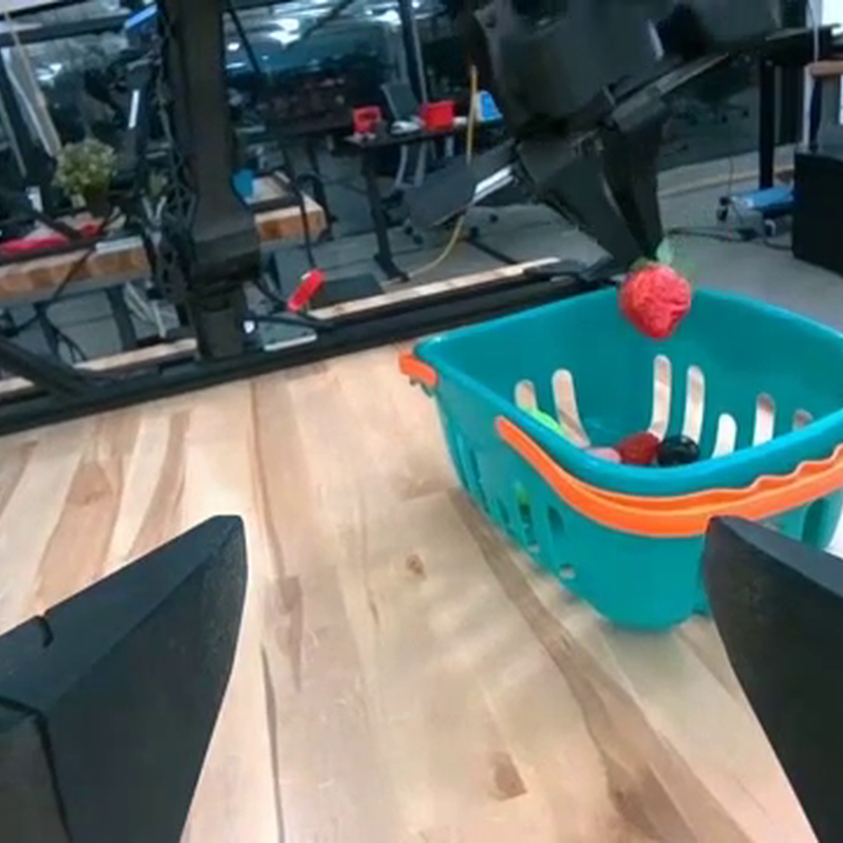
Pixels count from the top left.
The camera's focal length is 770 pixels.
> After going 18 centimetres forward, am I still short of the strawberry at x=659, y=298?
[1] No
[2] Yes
2
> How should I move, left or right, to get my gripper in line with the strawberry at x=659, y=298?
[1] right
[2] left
1
